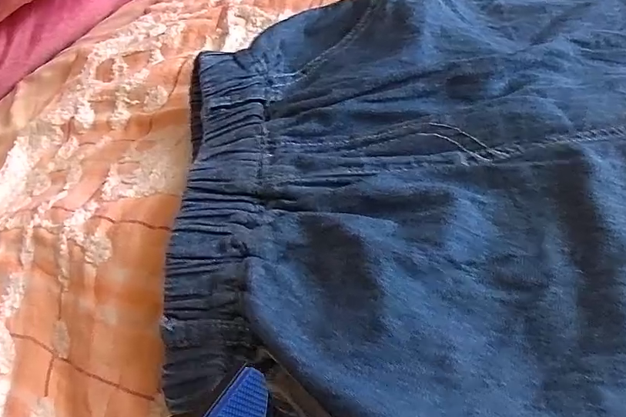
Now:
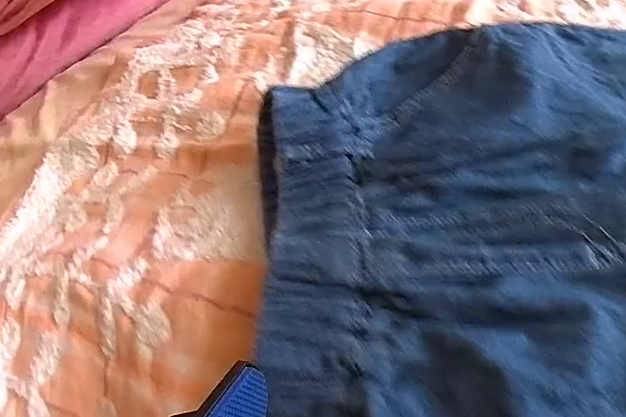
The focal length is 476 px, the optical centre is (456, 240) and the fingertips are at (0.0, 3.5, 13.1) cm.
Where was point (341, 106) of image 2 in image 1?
[257, 64]
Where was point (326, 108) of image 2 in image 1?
[244, 66]
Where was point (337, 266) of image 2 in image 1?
[239, 178]
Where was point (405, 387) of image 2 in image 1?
[284, 262]
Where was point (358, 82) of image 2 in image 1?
[272, 44]
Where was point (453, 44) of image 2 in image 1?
[357, 7]
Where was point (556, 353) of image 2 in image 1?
[417, 231]
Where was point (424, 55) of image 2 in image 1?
[332, 18]
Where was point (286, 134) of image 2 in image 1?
[210, 89]
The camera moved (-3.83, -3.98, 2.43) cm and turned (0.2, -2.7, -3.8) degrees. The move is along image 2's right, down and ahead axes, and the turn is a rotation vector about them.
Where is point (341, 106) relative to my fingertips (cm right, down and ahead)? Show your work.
Same point in image 1: (257, 64)
Lens distortion: too large to triangulate
Estimated depth ≈ 21.6 cm
Right of the camera ≈ -5.5 cm
Down from the camera ≈ -6.4 cm
From the fingertips = (right, down, depth) − fingertips = (-5.5, -6.4, 21.6) − (0.0, 3.5, 13.1) = (-5.5, -9.9, 8.5) cm
Would the fingertips close on that exact spot? no
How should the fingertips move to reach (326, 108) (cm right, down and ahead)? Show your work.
Same point in image 1: (244, 66)
Lens distortion: too large to triangulate
Estimated depth ≈ 21.2 cm
Right of the camera ≈ -6.1 cm
Down from the camera ≈ -6.2 cm
From the fingertips = (right, down, depth) − fingertips = (-6.1, -6.2, 21.2) − (0.0, 3.5, 13.1) = (-6.1, -9.7, 8.1) cm
Would the fingertips close on that exact spot? no
